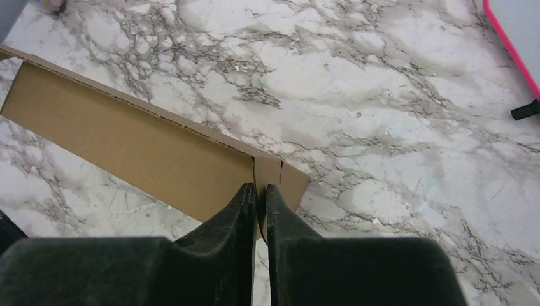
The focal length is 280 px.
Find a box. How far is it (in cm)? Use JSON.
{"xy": [186, 164], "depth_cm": 19.0}
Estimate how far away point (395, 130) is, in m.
0.34
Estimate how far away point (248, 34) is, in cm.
40.8
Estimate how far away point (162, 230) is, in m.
0.39
